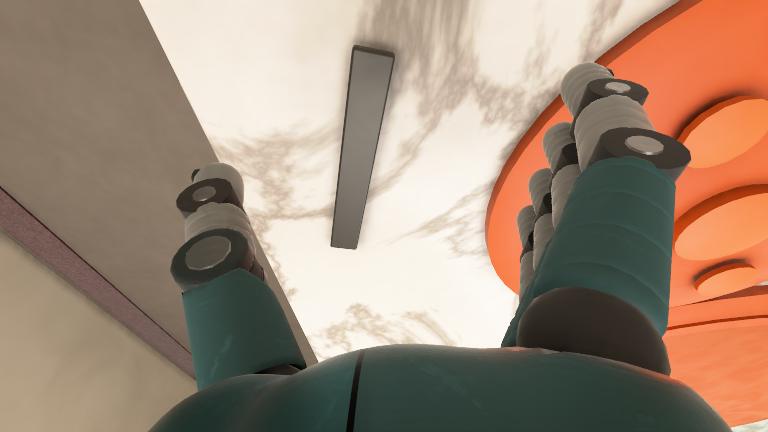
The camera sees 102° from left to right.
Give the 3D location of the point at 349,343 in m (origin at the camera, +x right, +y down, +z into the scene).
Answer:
(-0.051, 0.188, 0.466)

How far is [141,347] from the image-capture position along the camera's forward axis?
2038mm

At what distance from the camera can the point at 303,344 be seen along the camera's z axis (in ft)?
6.99

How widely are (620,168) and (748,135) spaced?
21.4 centimetres

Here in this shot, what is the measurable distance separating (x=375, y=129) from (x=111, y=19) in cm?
101.8

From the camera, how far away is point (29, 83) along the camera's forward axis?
0.92 metres

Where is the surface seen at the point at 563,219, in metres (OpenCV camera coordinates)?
(0.036, 0.001, 0.064)

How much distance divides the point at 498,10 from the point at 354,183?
0.14 metres

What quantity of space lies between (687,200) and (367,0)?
27.1 cm

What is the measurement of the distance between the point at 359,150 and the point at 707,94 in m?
0.22

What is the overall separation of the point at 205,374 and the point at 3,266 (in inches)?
79.95

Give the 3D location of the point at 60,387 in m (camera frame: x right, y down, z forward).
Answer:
(-1.580, 0.838, 1.542)

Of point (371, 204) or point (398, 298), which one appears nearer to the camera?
point (371, 204)

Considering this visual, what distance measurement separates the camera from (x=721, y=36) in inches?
6.63

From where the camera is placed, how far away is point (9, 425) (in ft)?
4.38

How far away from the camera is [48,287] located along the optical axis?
4.957ft

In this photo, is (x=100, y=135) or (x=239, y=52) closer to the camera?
(x=239, y=52)

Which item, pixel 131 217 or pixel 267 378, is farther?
pixel 131 217

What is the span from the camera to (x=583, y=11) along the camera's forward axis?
0.18 metres

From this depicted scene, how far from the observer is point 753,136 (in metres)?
0.19

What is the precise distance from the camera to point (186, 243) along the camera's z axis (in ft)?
0.33

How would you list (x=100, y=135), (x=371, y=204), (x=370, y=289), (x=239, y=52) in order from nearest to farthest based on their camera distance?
(x=239, y=52) → (x=371, y=204) → (x=370, y=289) → (x=100, y=135)

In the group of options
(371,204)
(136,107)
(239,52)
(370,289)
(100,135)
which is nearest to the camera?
(239,52)
